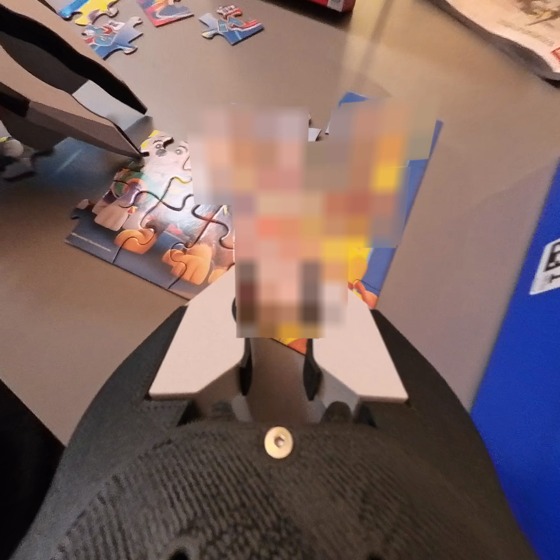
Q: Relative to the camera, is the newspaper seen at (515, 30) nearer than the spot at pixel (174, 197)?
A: No
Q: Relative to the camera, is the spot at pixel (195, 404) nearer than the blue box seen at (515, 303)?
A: Yes
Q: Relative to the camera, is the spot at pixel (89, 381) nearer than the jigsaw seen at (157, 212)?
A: Yes
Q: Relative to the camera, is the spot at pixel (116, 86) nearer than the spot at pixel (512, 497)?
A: No
